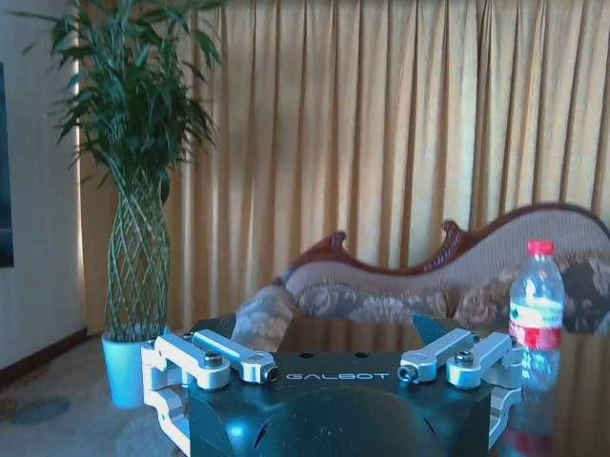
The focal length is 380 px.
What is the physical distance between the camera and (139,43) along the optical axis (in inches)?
73.20

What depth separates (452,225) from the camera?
191.2 cm

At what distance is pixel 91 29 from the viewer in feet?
5.547

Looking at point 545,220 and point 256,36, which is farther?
point 256,36

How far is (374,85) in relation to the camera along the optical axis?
2374 mm

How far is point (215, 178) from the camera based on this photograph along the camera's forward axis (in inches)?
98.85

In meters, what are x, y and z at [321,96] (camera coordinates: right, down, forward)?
(0.097, -0.884, 2.415)

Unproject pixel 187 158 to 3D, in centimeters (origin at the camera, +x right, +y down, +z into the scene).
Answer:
(-79.9, -50.2, 250.6)

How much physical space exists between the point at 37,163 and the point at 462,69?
2.632m

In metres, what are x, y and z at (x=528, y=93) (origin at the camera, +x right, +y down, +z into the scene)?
(1.392, -0.878, 2.334)

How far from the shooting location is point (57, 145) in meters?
2.338

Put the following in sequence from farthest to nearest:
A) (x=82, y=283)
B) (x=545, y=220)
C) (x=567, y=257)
(x=82, y=283), (x=545, y=220), (x=567, y=257)

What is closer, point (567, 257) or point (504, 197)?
point (567, 257)

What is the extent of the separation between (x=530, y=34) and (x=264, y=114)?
1729 millimetres

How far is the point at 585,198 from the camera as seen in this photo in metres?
2.335

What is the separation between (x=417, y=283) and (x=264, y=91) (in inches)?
60.97

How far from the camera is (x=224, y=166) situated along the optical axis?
250.3 cm

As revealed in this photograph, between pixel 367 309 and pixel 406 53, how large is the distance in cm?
165.1

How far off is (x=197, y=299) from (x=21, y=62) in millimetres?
1716

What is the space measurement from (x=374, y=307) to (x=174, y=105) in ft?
4.393

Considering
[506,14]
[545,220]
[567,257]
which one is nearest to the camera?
[567,257]

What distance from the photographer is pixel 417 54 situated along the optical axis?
234.1 cm

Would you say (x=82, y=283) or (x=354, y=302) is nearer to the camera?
(x=354, y=302)
